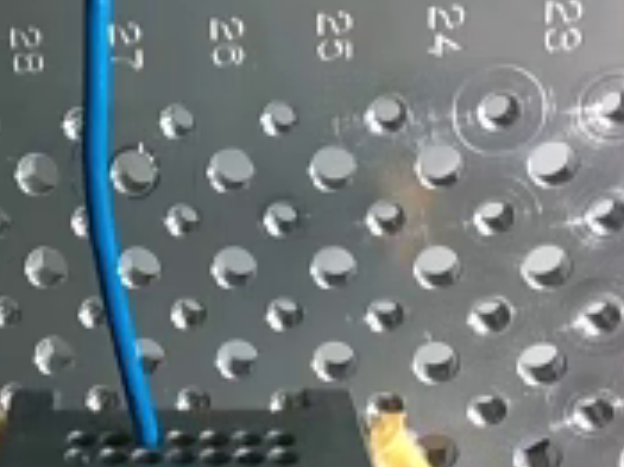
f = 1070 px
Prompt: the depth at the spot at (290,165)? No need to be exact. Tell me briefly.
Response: Depth: 8 inches.

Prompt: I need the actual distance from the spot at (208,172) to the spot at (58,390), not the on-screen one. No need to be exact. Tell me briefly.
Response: Estimated: 2 inches.

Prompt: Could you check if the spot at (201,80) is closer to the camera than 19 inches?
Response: Yes

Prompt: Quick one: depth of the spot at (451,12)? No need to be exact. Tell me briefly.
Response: Maybe 8 inches.

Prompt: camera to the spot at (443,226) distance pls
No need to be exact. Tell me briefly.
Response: Around 8 inches.

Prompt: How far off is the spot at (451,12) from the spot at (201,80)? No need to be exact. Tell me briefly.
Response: Approximately 2 inches.

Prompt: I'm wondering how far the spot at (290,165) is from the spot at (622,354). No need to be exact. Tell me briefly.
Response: Somewhere around 3 inches.

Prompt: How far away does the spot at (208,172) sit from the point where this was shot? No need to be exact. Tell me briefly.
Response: Roughly 8 inches.

